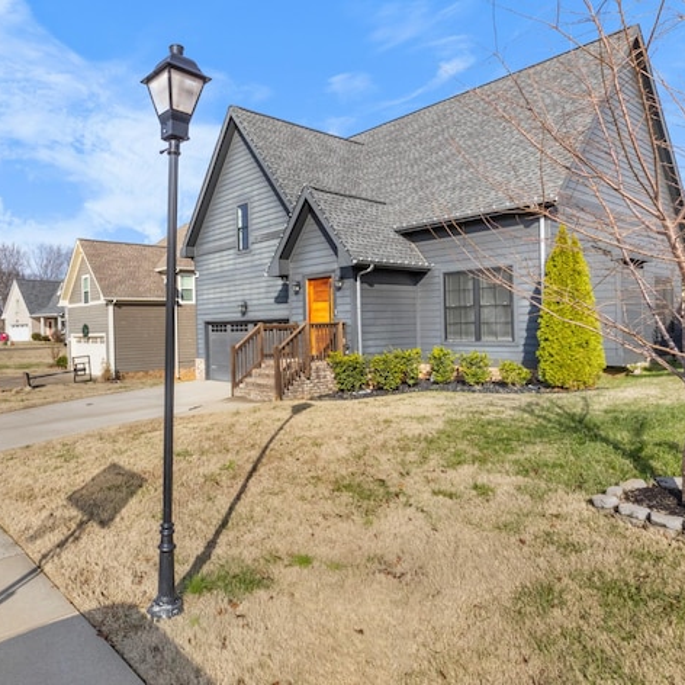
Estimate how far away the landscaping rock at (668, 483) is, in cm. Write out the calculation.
Opposite edges: (654, 482), (682, 484)
Physical span ≈ 26.6 cm
Span in the image = √((682 − 654)² + (484 − 482)²) = 28 px
Focal length ≈ 540 px
Depth = focal length × physical span / span in the image = 540 × 26.6 / 28 = 513.0 cm
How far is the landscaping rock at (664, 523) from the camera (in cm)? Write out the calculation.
Opposite edges: (648, 517), (683, 525)
Physical span ≈ 28.8 cm
Span in the image = √((683 − 648)² + (525 − 517)²) = 36 px
Depth = focal length × physical span / span in the image = 540 × 28.8 / 36 = 432.0 cm
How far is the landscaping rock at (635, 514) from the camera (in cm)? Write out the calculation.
Opposite edges: (617, 506), (648, 517)
Physical span ≈ 28.5 cm
Span in the image = √((648 − 617)² + (517 − 506)²) = 33 px
Depth = focal length × physical span / span in the image = 540 × 28.5 / 33 = 466.4 cm
